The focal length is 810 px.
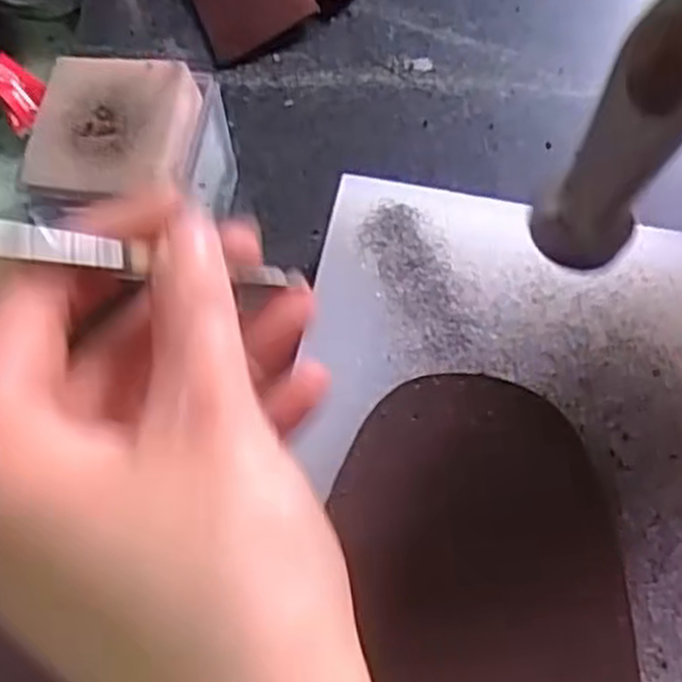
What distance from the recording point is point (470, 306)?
10.80 inches

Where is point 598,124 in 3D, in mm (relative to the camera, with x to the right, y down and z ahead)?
(63, -52, 196)

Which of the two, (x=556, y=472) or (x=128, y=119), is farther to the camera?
(x=128, y=119)

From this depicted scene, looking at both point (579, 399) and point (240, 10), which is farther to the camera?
point (240, 10)

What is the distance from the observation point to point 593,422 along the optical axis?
0.255m

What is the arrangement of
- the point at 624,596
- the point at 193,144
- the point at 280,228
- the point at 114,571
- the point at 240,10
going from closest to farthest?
1. the point at 114,571
2. the point at 624,596
3. the point at 193,144
4. the point at 280,228
5. the point at 240,10

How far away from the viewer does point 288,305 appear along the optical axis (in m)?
0.213

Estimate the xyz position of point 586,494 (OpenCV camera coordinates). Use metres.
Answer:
(0.077, 0.048, 0.244)

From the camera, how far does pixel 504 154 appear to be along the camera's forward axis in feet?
1.117

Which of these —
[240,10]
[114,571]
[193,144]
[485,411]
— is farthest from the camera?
[240,10]

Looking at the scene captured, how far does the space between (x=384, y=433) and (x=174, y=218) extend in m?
0.097

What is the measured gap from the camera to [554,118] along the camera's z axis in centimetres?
34.6

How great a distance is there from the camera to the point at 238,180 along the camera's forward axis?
33.4 cm

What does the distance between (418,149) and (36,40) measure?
0.625 ft

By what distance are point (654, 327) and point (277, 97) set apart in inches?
7.29

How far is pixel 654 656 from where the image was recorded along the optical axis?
0.222 meters

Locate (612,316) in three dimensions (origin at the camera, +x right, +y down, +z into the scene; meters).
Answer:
(0.093, -0.008, 0.272)

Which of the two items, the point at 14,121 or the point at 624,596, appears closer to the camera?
the point at 624,596

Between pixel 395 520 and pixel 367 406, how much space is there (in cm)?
3.8

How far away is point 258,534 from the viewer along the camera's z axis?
0.459ft

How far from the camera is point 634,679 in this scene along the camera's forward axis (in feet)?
0.716

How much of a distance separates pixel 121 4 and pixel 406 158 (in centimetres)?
14.7

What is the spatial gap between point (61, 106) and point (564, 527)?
0.212 metres
